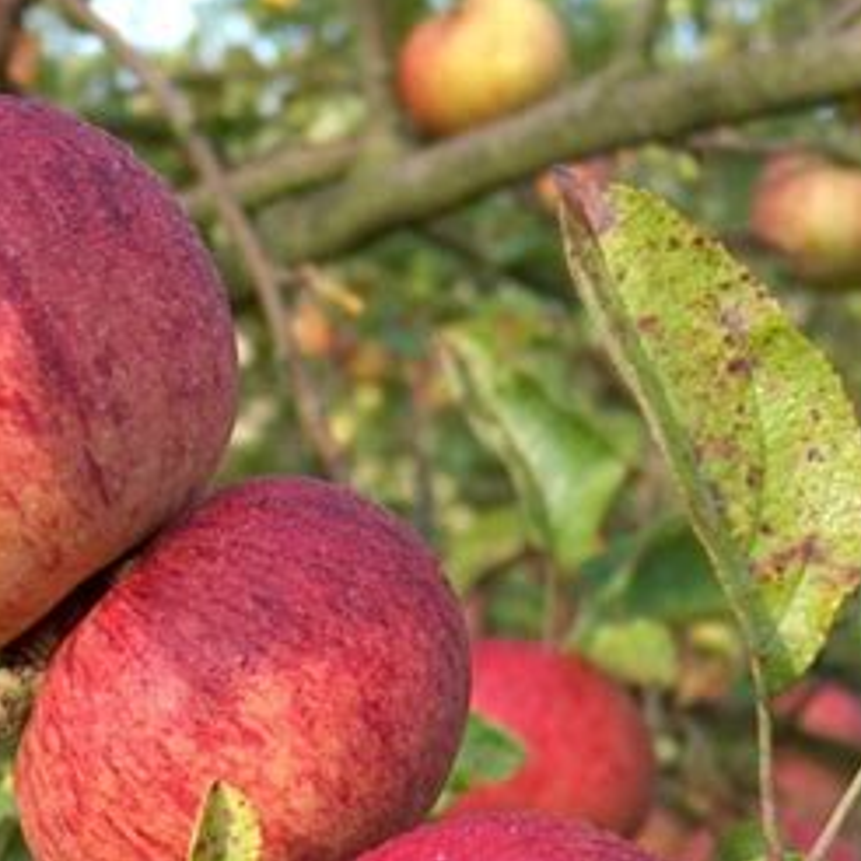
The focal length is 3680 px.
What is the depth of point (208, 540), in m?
0.47
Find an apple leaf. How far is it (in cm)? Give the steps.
Position in the image: (729, 418)
Opposite edges: (617, 187), (831, 624)
Apparent size = √((831 - 617)² + (624 - 187)²) = 487 px
True size ≈ 5.9 cm
Distance from the camera = focal length × true size / apparent size = 3680 × 5.9 / 487 = 44.6 cm
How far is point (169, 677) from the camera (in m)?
0.45
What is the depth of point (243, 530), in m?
0.47
